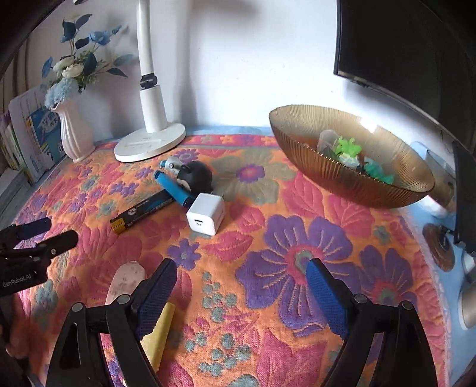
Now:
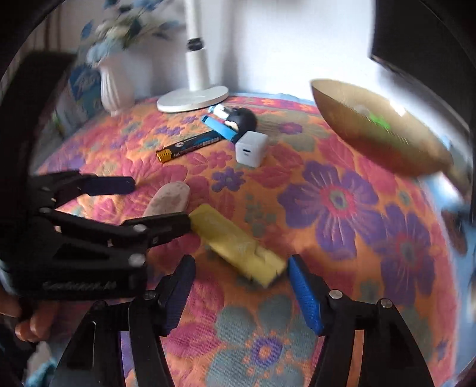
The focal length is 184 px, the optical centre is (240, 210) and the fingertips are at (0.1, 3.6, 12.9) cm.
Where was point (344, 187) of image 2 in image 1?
[311, 244]
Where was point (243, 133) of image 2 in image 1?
[195, 196]
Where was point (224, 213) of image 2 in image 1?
[181, 298]
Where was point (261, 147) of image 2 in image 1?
[215, 214]
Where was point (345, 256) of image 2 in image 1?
[313, 330]
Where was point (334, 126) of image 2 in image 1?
[298, 163]
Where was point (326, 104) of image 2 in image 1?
[287, 141]
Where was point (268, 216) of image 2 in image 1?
[227, 298]
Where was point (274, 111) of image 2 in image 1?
[233, 151]
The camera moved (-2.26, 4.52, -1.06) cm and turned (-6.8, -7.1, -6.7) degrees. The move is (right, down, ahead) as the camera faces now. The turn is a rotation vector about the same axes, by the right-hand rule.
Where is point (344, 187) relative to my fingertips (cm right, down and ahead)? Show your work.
Same point in image 1: (311, 244)
Lens distortion: too large to triangulate
Estimated depth ≈ 16.6 cm
Right of the camera ≈ 10.7 cm
Down from the camera ≈ -2.4 cm
Offset = (right, down, depth) - fingertips = (10.7, -2.4, 16.6) - (0.1, 3.6, 12.9) = (10.6, -6.0, 3.7) cm
Between the fingers? no
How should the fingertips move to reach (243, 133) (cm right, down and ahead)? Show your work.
Same point in image 1: (195, 196)
Lens distortion: too large to triangulate
Estimated depth ≈ 19.9 cm
Right of the camera ≈ 0.4 cm
Down from the camera ≈ -8.9 cm
Offset = (right, down, depth) - fingertips = (0.4, -8.9, 19.9) - (0.1, 3.6, 12.9) = (0.3, -12.5, 7.0) cm
Between the fingers? no
